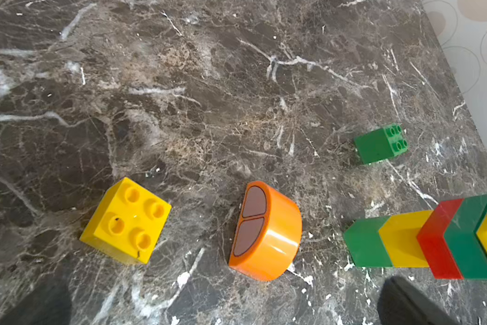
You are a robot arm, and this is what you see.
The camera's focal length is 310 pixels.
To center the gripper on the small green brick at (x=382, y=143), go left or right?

right

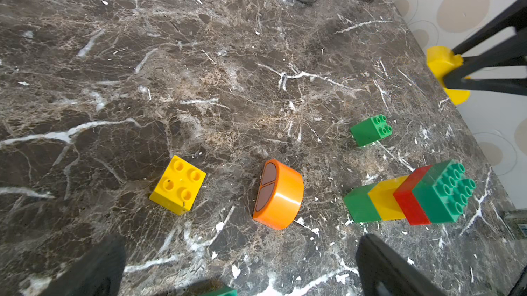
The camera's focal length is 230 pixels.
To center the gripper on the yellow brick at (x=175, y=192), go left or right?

left

